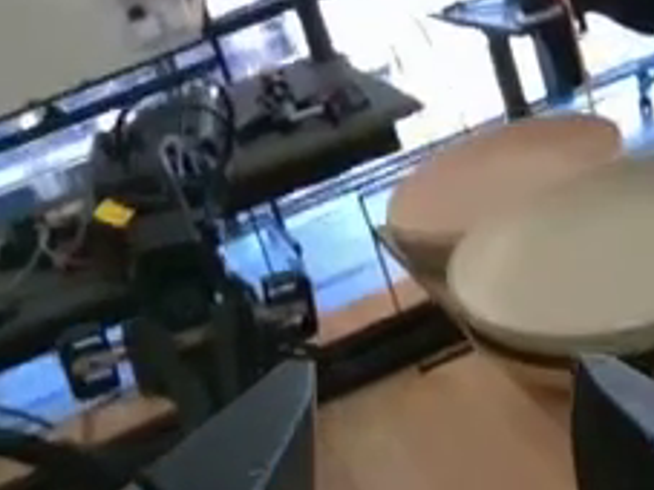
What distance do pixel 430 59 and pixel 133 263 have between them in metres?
2.879

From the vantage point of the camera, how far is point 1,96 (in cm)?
284.7

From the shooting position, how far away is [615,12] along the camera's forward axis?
2289 millimetres

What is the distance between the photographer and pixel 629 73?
3.330 m

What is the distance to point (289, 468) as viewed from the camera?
8.2cm

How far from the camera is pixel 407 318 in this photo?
0.919 metres

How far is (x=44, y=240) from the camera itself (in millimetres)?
1289

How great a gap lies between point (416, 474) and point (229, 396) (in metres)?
0.160

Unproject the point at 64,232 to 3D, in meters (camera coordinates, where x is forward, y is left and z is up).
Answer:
(1.278, 0.355, 0.018)

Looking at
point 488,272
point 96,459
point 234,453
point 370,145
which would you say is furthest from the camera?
point 370,145

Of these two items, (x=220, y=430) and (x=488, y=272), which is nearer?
(x=220, y=430)

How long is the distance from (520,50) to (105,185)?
1967 mm

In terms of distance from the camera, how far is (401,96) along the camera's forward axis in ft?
3.867

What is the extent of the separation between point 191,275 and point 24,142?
2.558 metres

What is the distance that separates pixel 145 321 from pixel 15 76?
2.398m

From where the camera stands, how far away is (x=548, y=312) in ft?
1.680

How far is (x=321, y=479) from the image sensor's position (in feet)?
2.471

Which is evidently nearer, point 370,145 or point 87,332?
point 87,332

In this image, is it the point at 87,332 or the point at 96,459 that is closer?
the point at 87,332

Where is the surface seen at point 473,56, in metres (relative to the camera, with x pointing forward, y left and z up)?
(3.297, -0.522, 0.670)

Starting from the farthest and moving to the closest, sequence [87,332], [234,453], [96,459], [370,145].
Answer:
[370,145] → [96,459] → [87,332] → [234,453]

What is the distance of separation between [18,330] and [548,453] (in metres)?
0.670

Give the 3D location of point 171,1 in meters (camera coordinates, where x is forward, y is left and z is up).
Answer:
(2.819, 0.467, 0.733)
